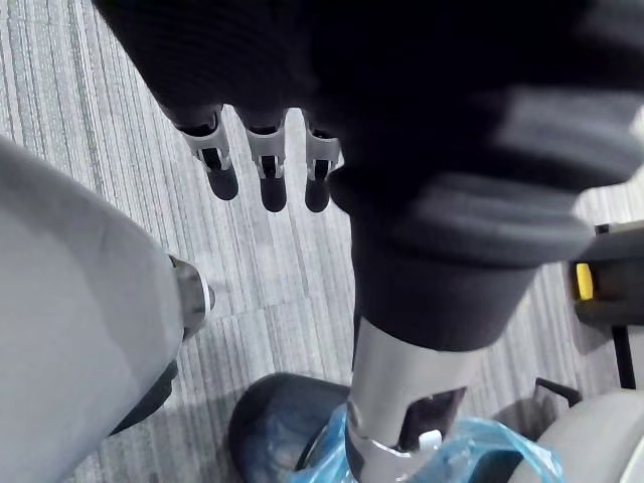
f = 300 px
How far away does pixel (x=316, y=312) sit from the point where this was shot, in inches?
Roughly 22.4 inches
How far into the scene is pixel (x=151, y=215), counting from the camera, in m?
Roughly 0.459 meters
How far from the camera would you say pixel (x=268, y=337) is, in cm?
Roughly 52.0 centimeters
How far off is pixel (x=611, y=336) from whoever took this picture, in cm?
Roughly 111.2 centimeters
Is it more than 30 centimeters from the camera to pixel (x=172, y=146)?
Yes
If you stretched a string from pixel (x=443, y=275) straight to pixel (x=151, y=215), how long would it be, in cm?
Roughly 49.6 centimeters
